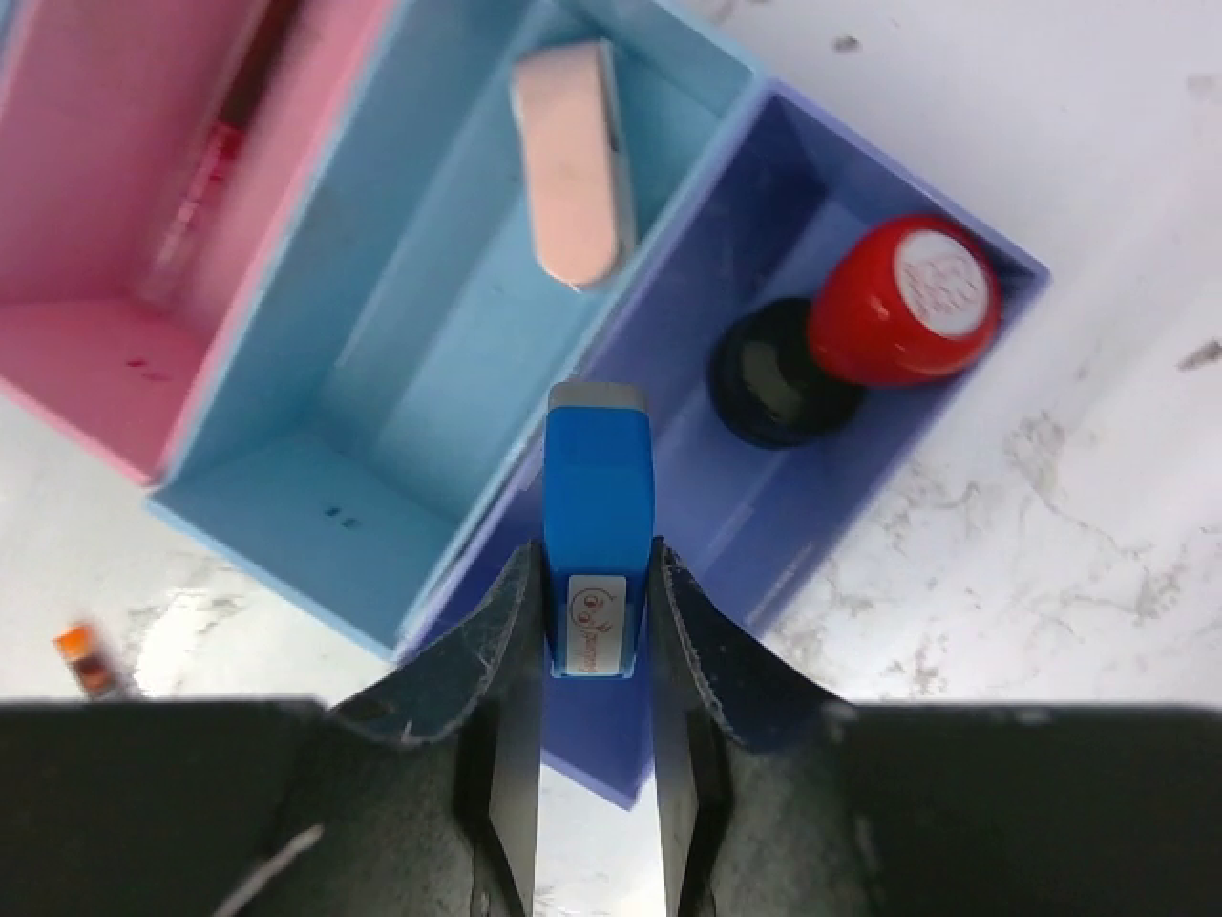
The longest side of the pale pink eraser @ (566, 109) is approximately 6.1 centimetres.
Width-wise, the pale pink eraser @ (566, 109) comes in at 2.5 centimetres.
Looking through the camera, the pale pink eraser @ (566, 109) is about 18.8 centimetres away.
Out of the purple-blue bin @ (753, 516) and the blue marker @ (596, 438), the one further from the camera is the purple-blue bin.
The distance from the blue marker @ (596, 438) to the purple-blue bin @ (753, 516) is 13.2 centimetres.
